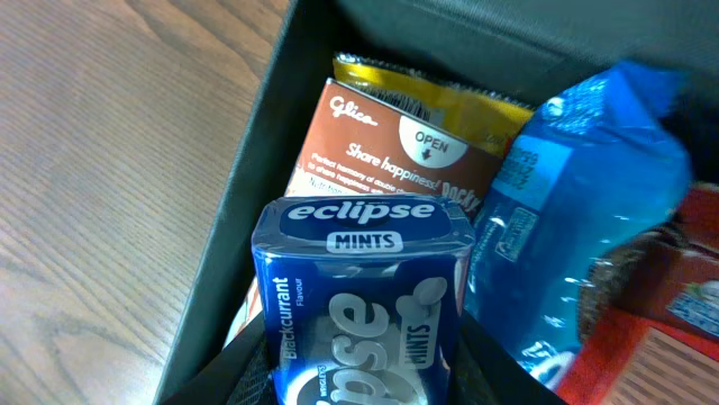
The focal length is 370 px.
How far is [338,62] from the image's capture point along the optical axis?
0.15 meters

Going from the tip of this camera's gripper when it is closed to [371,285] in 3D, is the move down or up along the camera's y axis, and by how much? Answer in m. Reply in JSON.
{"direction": "up", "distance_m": 0.020}

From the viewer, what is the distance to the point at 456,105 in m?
0.14

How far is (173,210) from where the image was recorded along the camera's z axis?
0.712ft

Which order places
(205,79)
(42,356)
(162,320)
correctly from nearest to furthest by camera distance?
(205,79) < (162,320) < (42,356)

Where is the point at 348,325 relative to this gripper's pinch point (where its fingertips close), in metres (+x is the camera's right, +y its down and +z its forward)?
(-0.001, -0.011, -0.025)

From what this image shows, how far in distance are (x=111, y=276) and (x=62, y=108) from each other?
0.11 m

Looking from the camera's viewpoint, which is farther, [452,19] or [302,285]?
[452,19]

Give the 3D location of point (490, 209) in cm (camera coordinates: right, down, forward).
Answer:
(3.8, 0.3, 10.3)

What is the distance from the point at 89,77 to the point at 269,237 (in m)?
0.23

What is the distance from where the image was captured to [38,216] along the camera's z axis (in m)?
0.24

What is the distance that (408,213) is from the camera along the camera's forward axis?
0.07 m

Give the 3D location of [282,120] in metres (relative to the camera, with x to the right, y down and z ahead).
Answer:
(-0.026, -0.029, 0.130)

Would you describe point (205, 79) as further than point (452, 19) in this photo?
Yes

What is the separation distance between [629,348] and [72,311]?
1.006ft

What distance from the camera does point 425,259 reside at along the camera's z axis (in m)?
0.06

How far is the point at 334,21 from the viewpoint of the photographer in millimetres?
135

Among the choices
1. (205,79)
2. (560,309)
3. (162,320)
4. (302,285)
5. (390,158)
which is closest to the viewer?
(302,285)

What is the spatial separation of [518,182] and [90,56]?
0.25 meters

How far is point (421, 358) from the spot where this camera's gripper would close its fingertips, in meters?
0.03

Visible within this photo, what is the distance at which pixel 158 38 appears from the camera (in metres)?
0.21

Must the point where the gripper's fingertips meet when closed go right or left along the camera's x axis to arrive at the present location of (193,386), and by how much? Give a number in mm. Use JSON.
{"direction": "left", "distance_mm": 26}

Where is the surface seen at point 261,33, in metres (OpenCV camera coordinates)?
(-0.050, -0.088, 0.191)

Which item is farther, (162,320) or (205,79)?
(162,320)

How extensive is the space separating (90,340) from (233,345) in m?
0.24

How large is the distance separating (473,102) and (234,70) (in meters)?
0.13

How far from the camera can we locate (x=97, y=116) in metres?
0.22
